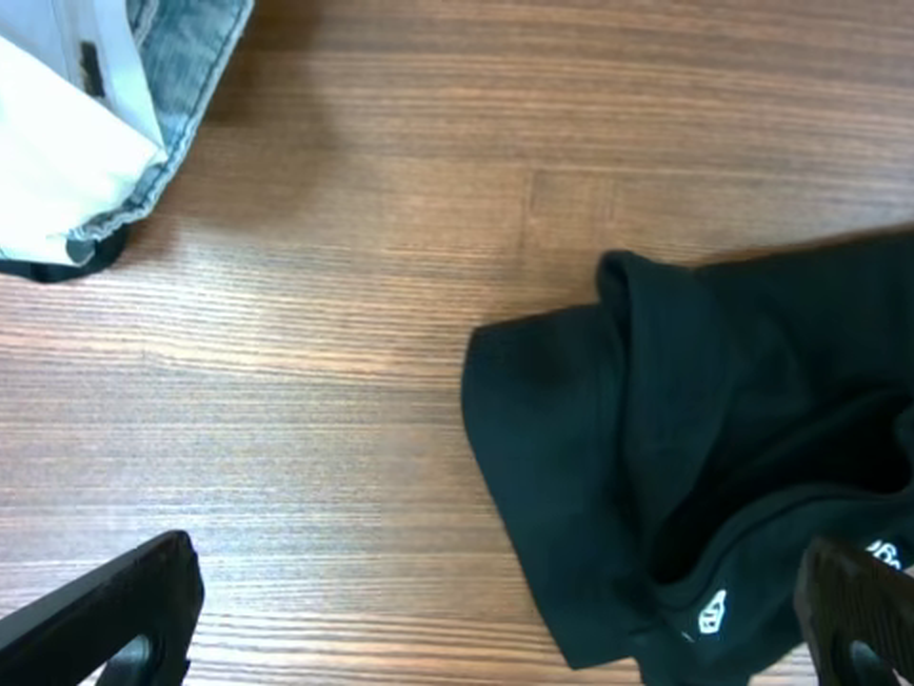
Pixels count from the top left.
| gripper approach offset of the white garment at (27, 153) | 8.4 centimeters |
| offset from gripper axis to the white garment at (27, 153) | left: 11.6 centimeters and up: 4.8 centimeters |
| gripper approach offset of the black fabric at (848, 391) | 18.5 centimeters |
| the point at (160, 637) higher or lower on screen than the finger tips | lower |
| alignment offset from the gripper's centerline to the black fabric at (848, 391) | right: 16.5 centimeters and down: 7.8 centimeters |
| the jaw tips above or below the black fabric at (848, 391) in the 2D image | below |
